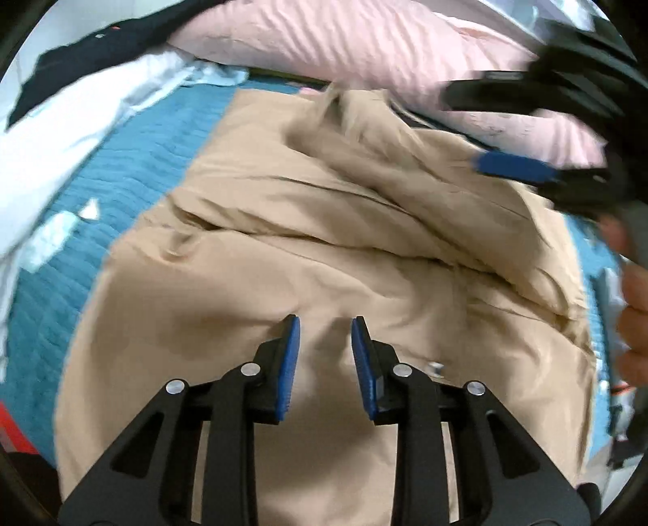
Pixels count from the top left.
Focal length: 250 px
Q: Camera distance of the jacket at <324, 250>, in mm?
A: 167
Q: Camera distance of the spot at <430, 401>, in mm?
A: 61
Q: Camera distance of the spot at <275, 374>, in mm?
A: 76
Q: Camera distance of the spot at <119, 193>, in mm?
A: 182
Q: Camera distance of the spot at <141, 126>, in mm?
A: 234
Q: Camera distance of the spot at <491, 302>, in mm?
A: 172
